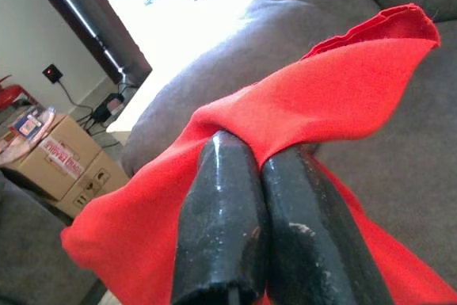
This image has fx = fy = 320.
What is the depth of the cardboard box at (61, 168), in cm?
101.5
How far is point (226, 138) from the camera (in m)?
0.076
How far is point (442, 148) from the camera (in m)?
0.379
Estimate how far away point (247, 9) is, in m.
0.622
